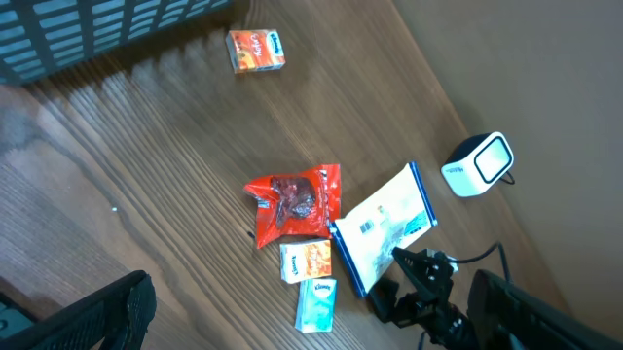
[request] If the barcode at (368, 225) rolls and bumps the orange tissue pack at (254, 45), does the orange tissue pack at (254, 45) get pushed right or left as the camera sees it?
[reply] left
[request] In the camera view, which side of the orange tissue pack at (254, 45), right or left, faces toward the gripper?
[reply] right
